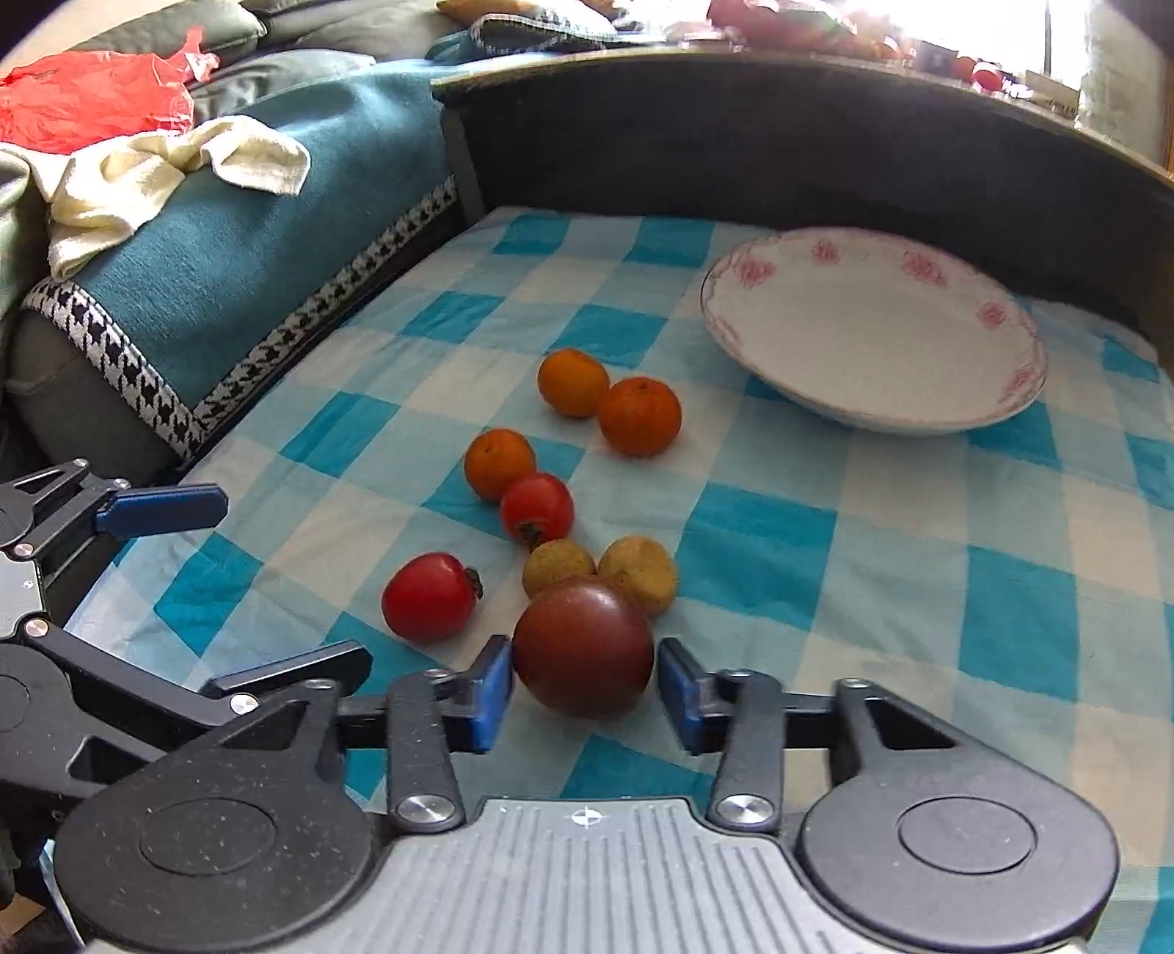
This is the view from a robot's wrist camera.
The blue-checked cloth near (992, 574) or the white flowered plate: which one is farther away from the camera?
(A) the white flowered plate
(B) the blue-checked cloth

A

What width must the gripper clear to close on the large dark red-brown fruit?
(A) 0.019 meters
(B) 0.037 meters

B

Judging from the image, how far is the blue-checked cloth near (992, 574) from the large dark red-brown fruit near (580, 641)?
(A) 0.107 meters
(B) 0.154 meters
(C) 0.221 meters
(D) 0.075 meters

B

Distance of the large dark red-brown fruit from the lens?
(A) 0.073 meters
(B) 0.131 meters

B

